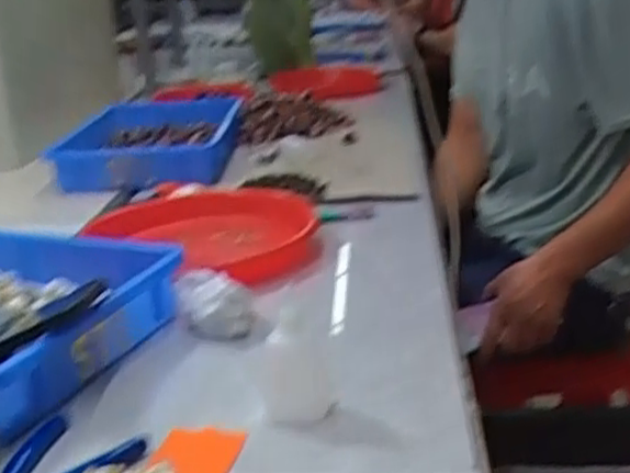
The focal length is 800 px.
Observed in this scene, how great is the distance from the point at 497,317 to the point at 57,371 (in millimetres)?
641

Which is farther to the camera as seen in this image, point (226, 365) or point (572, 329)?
point (572, 329)

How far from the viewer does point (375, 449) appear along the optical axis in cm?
52.4

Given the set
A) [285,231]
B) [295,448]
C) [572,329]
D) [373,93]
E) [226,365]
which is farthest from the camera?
[373,93]

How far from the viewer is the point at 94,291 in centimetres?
62.5

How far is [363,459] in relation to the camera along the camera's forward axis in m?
0.509

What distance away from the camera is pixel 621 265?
1.164m

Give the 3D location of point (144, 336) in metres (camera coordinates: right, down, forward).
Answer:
(-0.147, 0.086, 0.692)

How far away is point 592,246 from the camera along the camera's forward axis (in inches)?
41.40

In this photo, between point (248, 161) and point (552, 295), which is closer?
point (552, 295)

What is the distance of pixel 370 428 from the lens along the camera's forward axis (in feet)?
1.792

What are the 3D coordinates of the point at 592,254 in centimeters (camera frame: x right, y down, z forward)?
(36.9, 2.3, 106.9)

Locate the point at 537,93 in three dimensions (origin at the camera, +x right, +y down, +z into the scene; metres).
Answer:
(0.298, -0.191, 1.078)

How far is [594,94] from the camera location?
1015 mm

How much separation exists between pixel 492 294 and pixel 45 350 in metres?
0.711

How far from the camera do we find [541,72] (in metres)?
1.068

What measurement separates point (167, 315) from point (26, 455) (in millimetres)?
193

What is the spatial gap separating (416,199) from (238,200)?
0.731ft

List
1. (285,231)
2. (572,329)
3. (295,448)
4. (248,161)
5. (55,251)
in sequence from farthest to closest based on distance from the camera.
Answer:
(248,161)
(572,329)
(285,231)
(55,251)
(295,448)

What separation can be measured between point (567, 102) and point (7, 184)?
31.29 inches

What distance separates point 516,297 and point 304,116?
0.584 m

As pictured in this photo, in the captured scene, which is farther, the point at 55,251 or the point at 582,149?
the point at 582,149

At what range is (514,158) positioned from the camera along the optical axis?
3.894 feet
